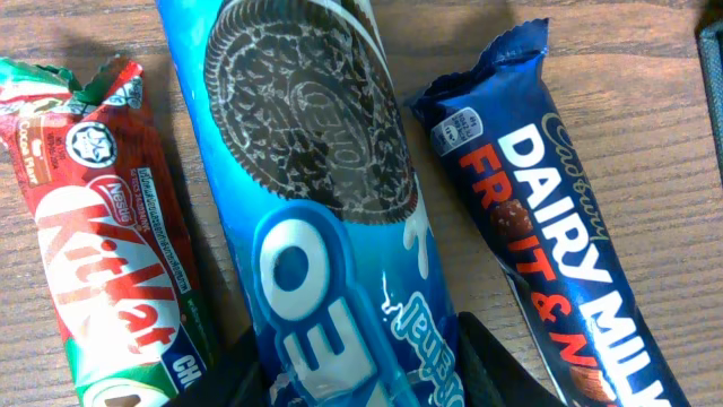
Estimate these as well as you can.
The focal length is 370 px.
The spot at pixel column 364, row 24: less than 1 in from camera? no
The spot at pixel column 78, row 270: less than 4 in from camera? yes
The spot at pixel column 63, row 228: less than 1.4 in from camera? no
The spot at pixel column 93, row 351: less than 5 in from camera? yes
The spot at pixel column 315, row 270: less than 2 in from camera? no
